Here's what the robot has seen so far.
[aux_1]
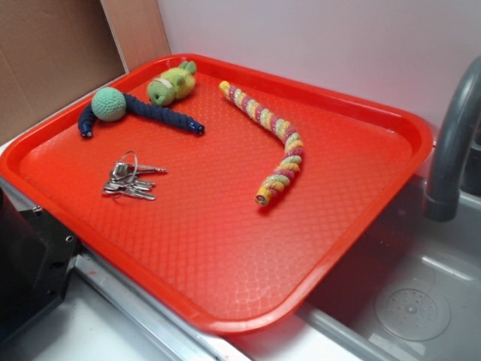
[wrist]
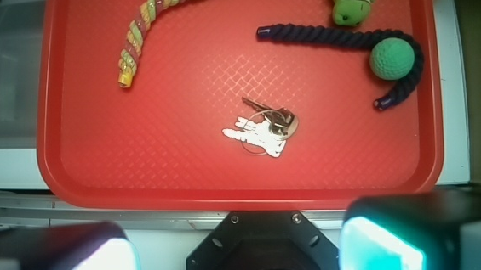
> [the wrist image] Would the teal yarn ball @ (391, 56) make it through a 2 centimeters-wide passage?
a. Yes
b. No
b
